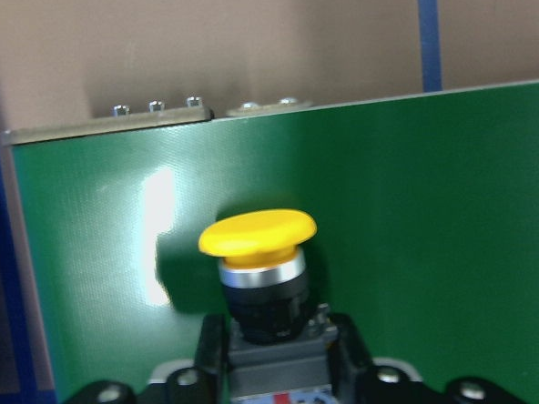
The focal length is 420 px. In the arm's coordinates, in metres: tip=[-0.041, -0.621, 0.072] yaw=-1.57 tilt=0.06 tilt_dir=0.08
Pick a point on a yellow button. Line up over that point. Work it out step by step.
Yellow button: at (254, 239)
Going straight down, the gripper lands at: (282, 338)
Error right in the image ~ -0.010 m
Error up in the image ~ 0.041 m
Image right, in the arm's axes = (cos(yaw), sin(yaw)) = (cos(-1.57), sin(-1.57)) = (0.001, -1.000)
Image up, in the arm's axes = (-sin(yaw), cos(yaw)) = (1.000, 0.001)
Move = error right * image right + error up * image up = -0.010 * (0.001, -1.000) + 0.041 * (1.000, 0.001) = (0.041, 0.010) m
Goal = tip + move = (-0.041, -0.621) + (0.041, 0.010) = (0.000, -0.611) m
Length of the move = sqrt(0.041**2 + 0.010**2) = 0.042 m
Lined up before the move (within 0.02 m)? 0.042 >= 0.02, so no
